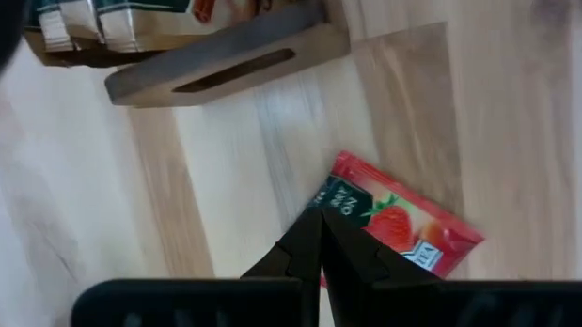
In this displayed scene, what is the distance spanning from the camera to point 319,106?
5.55 inches

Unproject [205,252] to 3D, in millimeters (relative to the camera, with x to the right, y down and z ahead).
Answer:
(-48, 50, 169)

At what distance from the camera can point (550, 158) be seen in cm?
12.5

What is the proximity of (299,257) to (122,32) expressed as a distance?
0.235 ft

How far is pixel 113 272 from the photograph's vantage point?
0.610 feet

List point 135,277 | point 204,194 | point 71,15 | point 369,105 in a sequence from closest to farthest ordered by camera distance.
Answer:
point 71,15 → point 369,105 → point 204,194 → point 135,277

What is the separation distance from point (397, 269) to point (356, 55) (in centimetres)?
9.9

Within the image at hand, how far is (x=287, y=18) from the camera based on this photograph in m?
0.08

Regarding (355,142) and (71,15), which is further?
(355,142)

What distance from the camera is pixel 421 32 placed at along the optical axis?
0.414ft

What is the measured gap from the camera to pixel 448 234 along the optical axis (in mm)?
136

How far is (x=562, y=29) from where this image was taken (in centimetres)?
11.6

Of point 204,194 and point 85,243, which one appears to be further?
point 85,243

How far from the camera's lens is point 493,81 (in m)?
0.12

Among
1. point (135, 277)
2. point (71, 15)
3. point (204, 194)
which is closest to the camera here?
point (71, 15)

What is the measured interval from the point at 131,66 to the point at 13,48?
0.14 meters

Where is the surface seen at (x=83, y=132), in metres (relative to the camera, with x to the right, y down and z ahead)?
(-0.116, -0.018, 0.171)

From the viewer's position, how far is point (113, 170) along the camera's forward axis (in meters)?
0.17

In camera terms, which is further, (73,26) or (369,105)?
(369,105)

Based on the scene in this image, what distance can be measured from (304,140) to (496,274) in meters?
0.11

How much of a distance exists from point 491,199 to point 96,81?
8.02 inches

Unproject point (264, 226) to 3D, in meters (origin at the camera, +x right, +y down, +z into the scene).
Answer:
(-0.014, 0.033, 0.158)

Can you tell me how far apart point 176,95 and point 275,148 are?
0.06 metres
